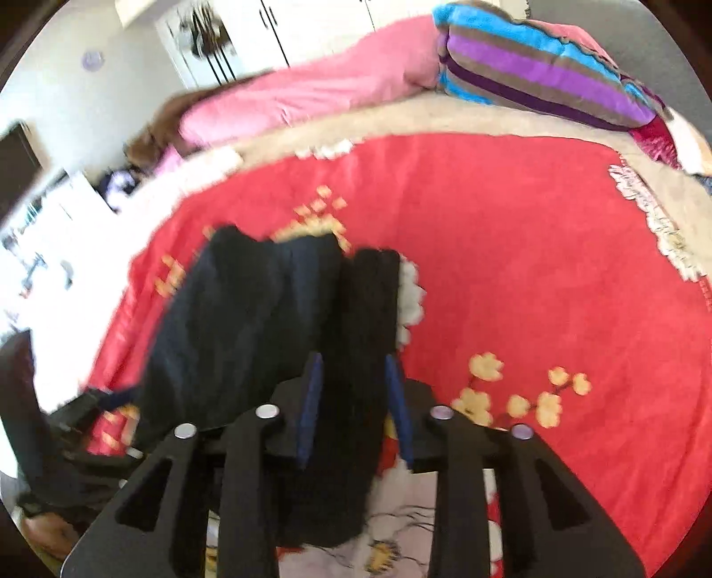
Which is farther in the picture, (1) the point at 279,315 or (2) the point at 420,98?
(2) the point at 420,98

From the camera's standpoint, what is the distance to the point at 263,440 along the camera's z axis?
68 mm

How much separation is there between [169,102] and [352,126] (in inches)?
32.34

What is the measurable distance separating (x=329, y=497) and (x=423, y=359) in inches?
4.44

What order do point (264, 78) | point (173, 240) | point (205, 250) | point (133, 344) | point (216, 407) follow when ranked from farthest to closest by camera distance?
point (264, 78)
point (173, 240)
point (133, 344)
point (205, 250)
point (216, 407)

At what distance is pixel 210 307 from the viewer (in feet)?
0.62

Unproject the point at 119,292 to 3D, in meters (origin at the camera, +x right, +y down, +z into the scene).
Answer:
(-0.446, 0.001, 0.379)

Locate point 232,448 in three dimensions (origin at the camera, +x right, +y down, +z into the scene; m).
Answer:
(-0.034, 0.044, 0.062)

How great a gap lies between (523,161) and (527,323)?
249 millimetres

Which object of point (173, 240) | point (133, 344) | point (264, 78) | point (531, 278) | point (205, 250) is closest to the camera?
point (531, 278)

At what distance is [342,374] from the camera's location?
0.490 ft

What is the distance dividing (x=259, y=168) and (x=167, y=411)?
0.42 meters

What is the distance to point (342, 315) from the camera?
166 mm

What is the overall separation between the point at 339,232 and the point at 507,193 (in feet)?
0.64

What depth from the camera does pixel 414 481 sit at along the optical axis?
5.24 inches

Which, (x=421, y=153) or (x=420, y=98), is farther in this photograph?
(x=420, y=98)

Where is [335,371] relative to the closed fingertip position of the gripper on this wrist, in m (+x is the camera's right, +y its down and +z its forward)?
(-0.011, 0.008, 0.020)

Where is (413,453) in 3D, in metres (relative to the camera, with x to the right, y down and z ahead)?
(0.017, 0.045, 0.066)

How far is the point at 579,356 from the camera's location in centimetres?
14.5

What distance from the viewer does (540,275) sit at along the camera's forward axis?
19.3 cm

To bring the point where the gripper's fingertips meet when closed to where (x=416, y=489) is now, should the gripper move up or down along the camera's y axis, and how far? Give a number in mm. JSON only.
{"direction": "down", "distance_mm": 82}

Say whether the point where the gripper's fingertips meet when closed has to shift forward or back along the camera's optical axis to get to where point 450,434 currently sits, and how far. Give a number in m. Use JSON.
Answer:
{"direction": "back", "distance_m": 0.061}

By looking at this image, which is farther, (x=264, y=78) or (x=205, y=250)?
(x=264, y=78)

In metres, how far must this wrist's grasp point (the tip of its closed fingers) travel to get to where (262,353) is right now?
0.06

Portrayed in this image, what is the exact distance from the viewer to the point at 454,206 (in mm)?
263

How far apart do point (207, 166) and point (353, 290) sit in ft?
2.33

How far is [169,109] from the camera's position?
68.0cm
